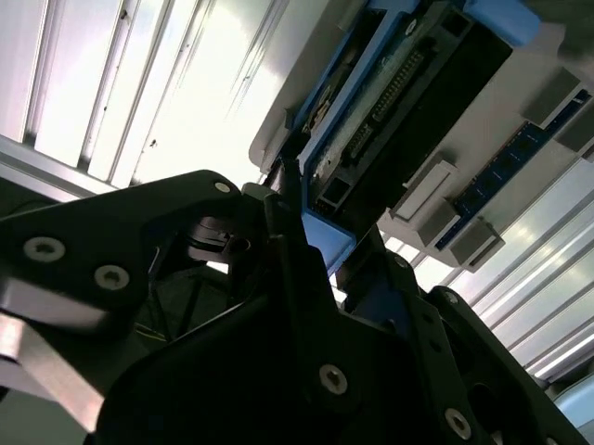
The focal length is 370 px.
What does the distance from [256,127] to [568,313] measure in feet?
1.133

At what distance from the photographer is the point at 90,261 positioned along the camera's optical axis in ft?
0.214

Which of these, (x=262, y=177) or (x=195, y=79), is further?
(x=262, y=177)

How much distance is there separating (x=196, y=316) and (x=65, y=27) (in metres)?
1.169

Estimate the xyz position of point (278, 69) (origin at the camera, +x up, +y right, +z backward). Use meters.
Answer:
(0.099, -0.011, -0.241)

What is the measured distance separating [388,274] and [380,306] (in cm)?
1.1

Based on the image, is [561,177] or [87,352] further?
[561,177]

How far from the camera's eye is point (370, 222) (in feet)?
0.381

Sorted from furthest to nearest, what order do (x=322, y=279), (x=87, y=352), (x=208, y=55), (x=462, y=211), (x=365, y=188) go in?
(x=462, y=211)
(x=208, y=55)
(x=365, y=188)
(x=322, y=279)
(x=87, y=352)

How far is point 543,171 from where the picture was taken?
0.270 metres

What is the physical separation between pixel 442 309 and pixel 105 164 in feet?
0.851

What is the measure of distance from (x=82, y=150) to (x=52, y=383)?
0.835 ft

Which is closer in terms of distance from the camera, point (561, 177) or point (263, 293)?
point (263, 293)

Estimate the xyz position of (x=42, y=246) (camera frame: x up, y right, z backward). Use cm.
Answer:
(-0.4, -4.4, -6.4)

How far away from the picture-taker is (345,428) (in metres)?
0.061

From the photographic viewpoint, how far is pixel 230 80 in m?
0.245

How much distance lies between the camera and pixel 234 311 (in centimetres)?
7.9

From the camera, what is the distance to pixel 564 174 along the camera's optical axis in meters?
0.279

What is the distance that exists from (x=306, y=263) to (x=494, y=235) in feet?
0.769

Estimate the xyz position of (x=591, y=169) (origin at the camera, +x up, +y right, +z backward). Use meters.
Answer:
(0.039, 0.225, -0.276)

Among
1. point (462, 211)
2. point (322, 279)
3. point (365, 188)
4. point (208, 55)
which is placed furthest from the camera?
point (462, 211)

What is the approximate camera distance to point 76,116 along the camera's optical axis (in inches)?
10.11

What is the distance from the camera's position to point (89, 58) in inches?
9.34
